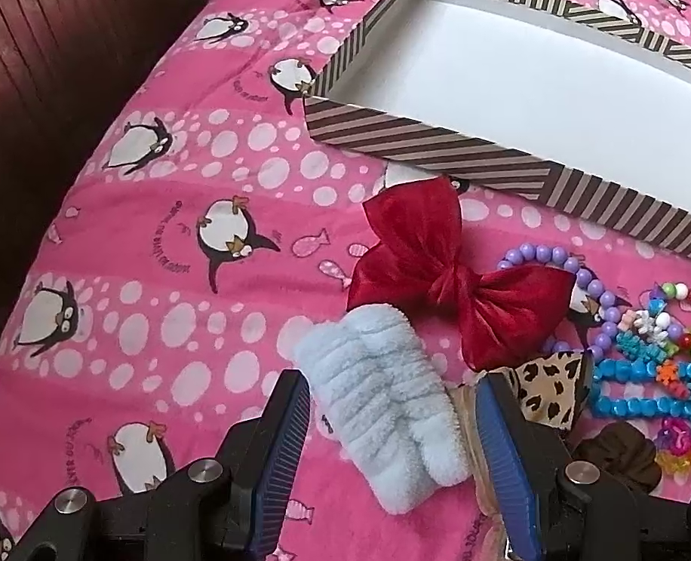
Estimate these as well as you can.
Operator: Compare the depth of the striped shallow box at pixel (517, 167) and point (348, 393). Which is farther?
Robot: striped shallow box at pixel (517, 167)
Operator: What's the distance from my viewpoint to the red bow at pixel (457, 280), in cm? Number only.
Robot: 20.9
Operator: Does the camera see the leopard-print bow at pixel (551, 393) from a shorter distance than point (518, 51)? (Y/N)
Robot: Y
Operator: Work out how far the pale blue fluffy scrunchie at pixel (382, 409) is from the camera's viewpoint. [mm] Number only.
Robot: 167
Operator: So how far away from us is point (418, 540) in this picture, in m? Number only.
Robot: 0.172
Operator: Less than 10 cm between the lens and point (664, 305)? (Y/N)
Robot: N
